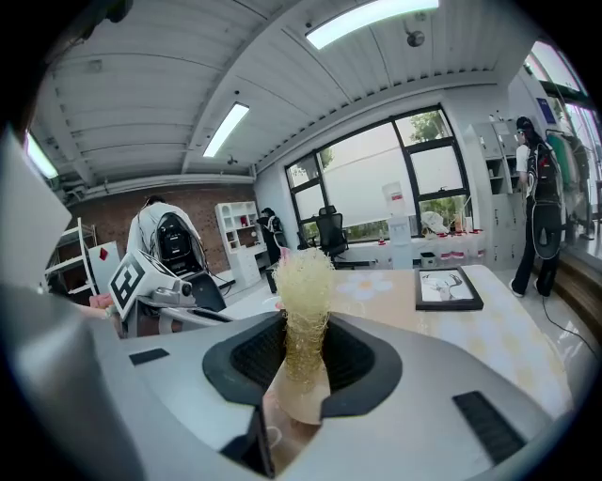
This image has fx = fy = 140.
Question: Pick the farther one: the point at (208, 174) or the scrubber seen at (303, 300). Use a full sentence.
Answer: Of the point at (208, 174) and the scrubber seen at (303, 300), the one sitting further away is the point at (208, 174).

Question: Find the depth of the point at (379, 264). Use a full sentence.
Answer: The distance between the lens and the point at (379, 264) is 216 centimeters.

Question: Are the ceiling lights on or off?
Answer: The ceiling lights are on.

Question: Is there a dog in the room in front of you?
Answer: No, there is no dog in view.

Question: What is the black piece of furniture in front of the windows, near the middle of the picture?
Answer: It is a black office chair.

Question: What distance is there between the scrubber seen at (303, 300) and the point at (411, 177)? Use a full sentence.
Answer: From the scrubber seen at (303, 300) to the point at (411, 177) it is 290 centimeters.

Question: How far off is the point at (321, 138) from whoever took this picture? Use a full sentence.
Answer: In camera coordinates, the point at (321, 138) has a depth of 251 centimeters.

